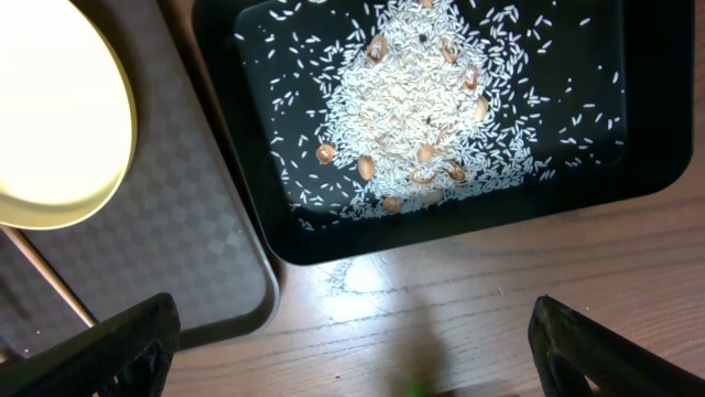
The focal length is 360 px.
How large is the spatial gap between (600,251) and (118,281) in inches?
15.86

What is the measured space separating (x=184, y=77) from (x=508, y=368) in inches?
14.10

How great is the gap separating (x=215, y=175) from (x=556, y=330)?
0.249 meters

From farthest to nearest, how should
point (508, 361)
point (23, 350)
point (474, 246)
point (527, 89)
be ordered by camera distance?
point (23, 350) > point (508, 361) > point (474, 246) > point (527, 89)

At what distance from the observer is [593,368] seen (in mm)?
73

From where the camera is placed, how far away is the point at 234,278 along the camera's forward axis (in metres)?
0.304

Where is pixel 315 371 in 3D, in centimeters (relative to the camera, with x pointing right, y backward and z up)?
(-3.1, -33.2, -16.2)

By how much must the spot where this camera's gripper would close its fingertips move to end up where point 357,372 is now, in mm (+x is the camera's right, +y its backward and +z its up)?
(8, -234, -127)

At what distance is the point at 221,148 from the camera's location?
26.7 cm

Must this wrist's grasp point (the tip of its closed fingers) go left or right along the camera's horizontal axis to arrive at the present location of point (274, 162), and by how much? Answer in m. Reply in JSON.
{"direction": "left", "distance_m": 0.056}

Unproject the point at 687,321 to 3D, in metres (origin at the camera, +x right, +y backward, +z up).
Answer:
(0.279, -0.292, -0.103)

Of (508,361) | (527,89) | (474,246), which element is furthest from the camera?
(508,361)

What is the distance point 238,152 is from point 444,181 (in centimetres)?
14.7

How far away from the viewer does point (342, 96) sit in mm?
249

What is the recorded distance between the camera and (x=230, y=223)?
28.7cm

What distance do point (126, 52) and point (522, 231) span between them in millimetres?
321

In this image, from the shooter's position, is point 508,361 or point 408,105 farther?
point 508,361

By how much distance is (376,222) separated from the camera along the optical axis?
27.6 centimetres

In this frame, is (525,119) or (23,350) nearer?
(525,119)

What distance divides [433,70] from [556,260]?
179 mm

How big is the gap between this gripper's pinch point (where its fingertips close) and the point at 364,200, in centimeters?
18.1

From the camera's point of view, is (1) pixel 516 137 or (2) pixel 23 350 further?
(2) pixel 23 350

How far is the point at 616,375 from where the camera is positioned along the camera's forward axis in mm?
67

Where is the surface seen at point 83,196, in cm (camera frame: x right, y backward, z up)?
(-21.7, -28.8, 0.0)

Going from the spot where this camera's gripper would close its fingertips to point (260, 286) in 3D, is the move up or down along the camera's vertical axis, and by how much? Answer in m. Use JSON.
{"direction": "down", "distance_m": 0.041}

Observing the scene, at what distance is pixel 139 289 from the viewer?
31.3 cm

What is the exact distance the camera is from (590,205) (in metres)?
0.225
